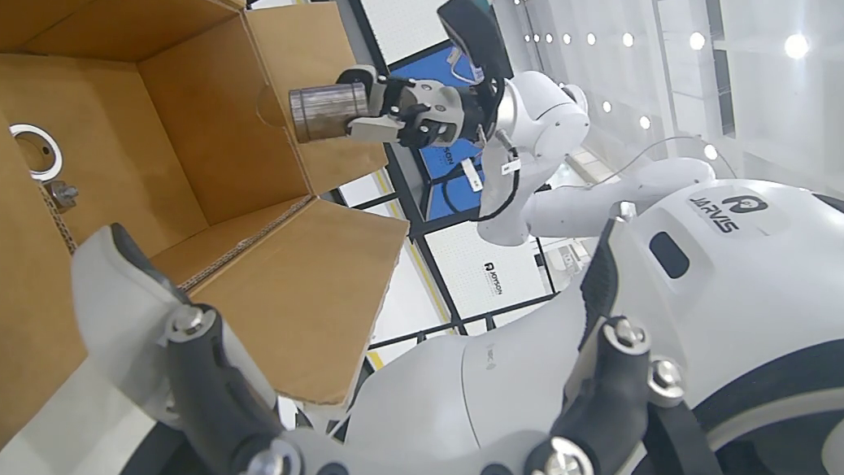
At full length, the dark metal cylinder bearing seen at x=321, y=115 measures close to 6.9 centimetres.
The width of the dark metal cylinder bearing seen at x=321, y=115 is 4.9 centimetres.
